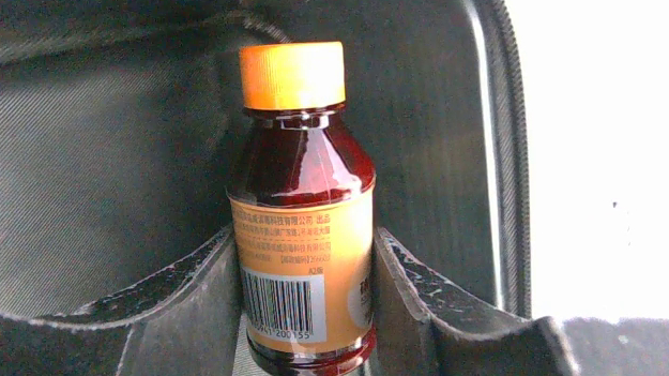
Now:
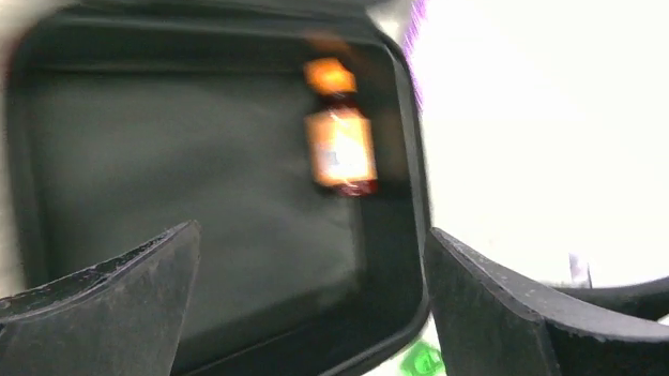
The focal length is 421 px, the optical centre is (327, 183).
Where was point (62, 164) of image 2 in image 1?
out of view
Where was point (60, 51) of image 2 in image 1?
out of view
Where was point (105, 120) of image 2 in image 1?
out of view
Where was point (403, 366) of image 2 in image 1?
out of view
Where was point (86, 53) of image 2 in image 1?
out of view
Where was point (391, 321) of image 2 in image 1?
out of view
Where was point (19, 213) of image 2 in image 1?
out of view
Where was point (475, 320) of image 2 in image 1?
on the gripper
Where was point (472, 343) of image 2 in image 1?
on the gripper
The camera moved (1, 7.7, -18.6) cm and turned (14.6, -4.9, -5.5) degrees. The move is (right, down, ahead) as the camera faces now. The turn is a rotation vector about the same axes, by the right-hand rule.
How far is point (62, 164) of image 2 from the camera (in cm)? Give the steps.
Match in image 1: out of view, so can't triangulate
Estimated depth ≈ 24.7 cm
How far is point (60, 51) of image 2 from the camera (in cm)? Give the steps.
Match in image 1: out of view, so can't triangulate
Estimated depth ≈ 22.4 cm
